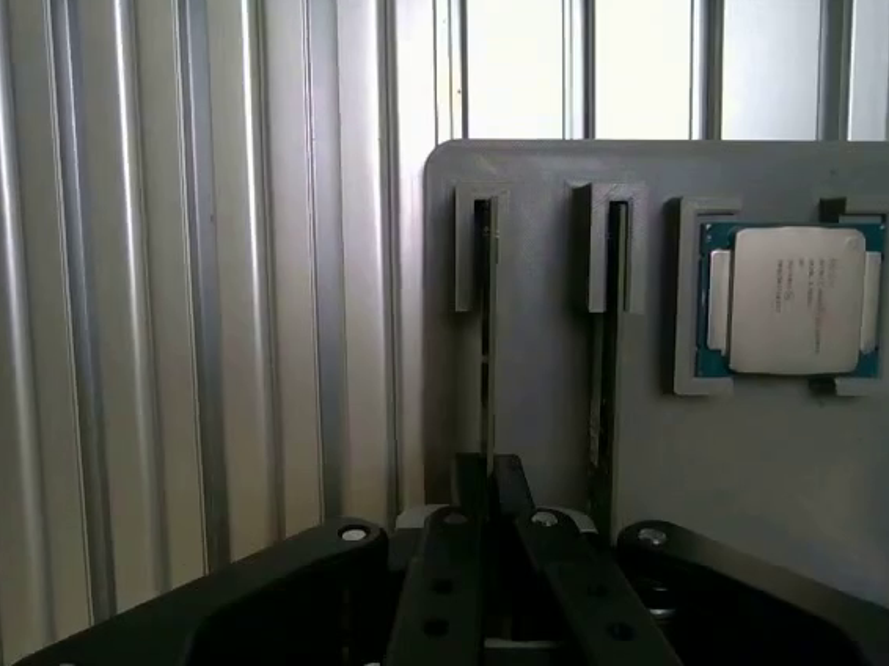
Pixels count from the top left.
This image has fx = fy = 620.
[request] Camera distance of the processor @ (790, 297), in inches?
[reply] Depth: 6.8 inches.
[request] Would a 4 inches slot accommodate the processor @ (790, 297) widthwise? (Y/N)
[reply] Y
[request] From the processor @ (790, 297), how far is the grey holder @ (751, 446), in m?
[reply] About 0.050 meters.
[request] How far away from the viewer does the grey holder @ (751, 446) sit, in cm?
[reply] 19.1 centimeters.
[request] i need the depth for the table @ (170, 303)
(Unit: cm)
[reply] Close to 19.8 centimeters.
